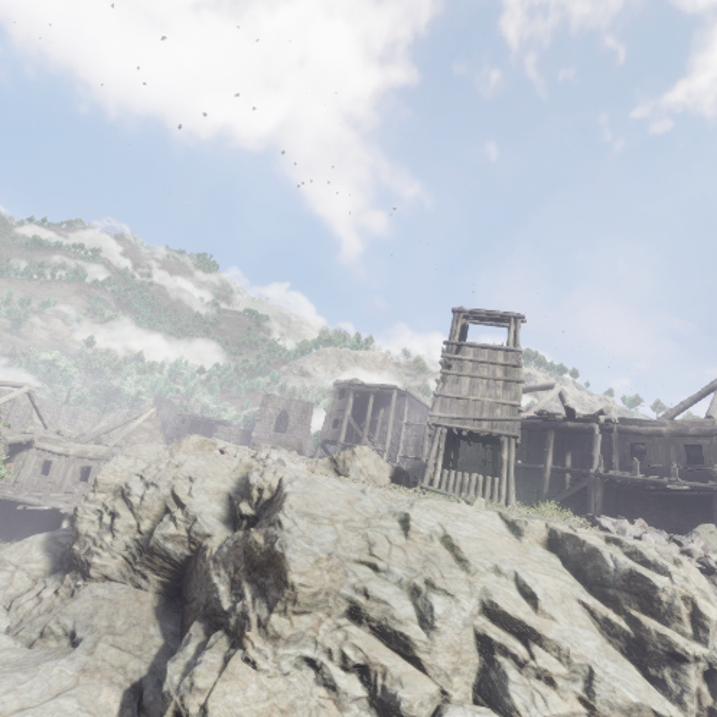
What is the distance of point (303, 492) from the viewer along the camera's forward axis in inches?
475

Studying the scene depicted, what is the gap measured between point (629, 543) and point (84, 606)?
46.7ft

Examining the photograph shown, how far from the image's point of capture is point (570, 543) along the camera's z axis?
1222 cm

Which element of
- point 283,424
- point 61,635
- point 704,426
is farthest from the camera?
point 283,424

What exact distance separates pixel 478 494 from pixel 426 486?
2054 millimetres

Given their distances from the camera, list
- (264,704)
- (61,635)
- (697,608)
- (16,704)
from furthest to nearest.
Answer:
(61,635), (697,608), (16,704), (264,704)

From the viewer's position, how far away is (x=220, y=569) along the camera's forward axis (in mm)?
11500

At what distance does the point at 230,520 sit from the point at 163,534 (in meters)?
1.76

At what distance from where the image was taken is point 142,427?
108 feet

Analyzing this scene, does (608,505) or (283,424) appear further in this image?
(283,424)

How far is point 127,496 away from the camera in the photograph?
1470 cm

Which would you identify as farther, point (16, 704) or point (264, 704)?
point (16, 704)

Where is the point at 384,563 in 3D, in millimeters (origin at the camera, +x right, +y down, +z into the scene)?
(637, 4681, 10749)

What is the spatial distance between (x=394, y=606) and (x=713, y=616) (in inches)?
282

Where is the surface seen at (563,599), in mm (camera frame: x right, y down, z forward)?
(4860, 5691, 10894)

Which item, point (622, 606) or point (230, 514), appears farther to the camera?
point (230, 514)

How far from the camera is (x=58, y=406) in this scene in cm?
5573

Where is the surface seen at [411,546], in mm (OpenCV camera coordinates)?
(1337, 4553, 11349)

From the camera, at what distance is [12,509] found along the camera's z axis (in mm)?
28209

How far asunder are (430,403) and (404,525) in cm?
3212

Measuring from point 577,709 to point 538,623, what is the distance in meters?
1.54

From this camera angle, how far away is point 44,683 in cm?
1031

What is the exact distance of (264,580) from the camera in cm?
1049
